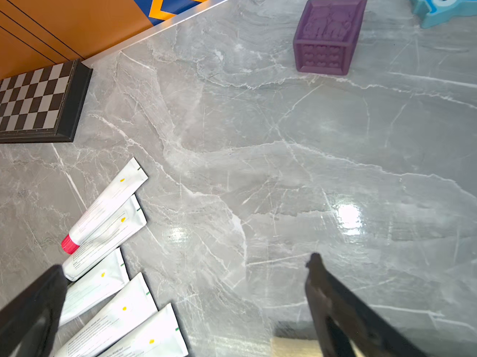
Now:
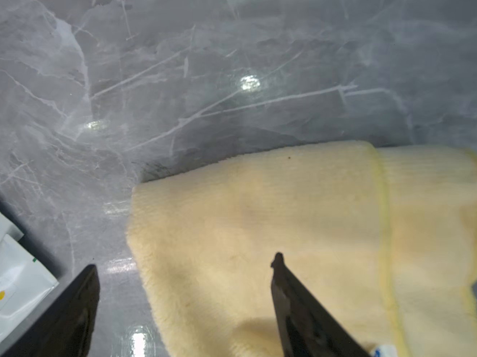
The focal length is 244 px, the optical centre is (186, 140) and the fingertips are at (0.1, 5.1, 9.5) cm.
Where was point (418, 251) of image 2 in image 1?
out of view
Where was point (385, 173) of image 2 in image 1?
out of view
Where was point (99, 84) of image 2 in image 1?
[253, 258]
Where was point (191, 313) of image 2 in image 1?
out of view
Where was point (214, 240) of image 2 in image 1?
out of view
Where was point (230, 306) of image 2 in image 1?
out of view
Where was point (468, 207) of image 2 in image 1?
out of view
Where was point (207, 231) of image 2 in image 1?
out of view
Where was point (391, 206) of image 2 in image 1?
out of view
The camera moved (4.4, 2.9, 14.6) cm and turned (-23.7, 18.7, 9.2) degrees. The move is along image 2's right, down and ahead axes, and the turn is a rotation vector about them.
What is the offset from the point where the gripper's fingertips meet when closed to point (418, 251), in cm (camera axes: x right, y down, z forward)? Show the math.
Same point in image 1: out of view, so can't triangulate
Depth: about 11.6 cm
Right of the camera: about 11.1 cm
Down from the camera: about 4.9 cm
From the fingertips = (right, down, depth) - fingertips = (11.1, 4.9, 11.6) - (0.1, 5.1, 9.5) = (11.0, -0.2, 2.1) cm
Would the fingertips close on that exact spot? no
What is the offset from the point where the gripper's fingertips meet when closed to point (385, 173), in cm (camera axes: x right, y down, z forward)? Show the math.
Same point in image 1: out of view, so can't triangulate
Depth: about 11.2 cm
Right of the camera = (x - centre x) * depth / focal length = (385 - 186) * 11.2 / 244 = 9.1 cm
Down from the camera = (y - centre y) * depth / focal length = (173 - 140) * 11.2 / 244 = 1.5 cm
From the fingertips = (right, down, depth) - fingertips = (9.1, 1.5, 11.2) - (0.1, 5.1, 9.5) = (9.0, -3.6, 1.7) cm
Would the fingertips close on that exact spot? no
